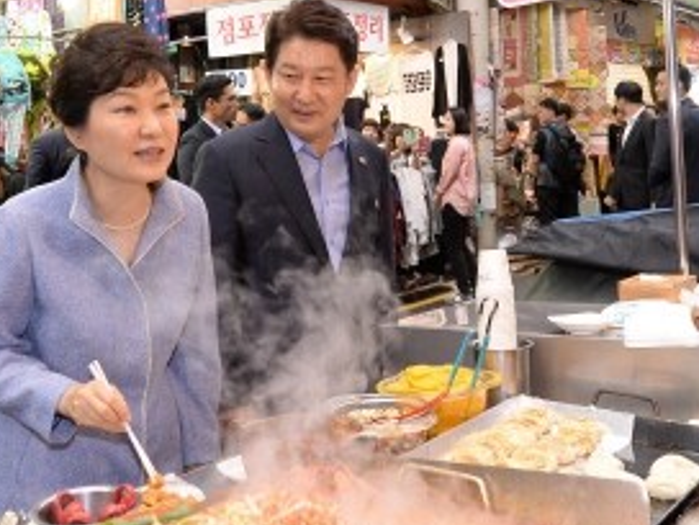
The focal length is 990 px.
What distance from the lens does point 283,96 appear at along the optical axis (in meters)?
3.42

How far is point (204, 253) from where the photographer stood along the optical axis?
284 cm

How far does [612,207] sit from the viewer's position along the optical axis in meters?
13.8

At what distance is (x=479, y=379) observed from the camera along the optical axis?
111 inches

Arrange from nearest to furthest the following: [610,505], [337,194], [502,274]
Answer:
[610,505], [502,274], [337,194]

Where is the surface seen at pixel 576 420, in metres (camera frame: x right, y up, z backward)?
(0.60, -0.42, -2.58)

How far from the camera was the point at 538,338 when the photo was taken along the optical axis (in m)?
3.31

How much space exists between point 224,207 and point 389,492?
1.63m

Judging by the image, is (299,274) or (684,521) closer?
(684,521)

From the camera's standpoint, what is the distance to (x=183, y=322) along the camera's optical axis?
2736 millimetres

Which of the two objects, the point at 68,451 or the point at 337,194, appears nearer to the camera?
the point at 68,451

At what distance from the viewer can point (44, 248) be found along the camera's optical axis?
2.54m

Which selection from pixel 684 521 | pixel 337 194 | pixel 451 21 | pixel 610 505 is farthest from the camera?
pixel 451 21

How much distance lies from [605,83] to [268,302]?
16.8 m

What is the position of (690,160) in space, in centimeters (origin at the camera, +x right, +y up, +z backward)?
(365, 108, -1062)

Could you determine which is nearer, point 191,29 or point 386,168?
point 386,168

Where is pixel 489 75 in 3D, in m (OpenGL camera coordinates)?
(1.72, 2.28, -12.27)

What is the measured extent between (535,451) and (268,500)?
2.65 ft

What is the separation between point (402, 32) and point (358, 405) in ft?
38.2

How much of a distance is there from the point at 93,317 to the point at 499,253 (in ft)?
4.09

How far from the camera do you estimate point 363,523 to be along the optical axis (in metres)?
1.87

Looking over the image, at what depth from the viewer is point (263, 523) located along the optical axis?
5.29ft

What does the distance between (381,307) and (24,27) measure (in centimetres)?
616
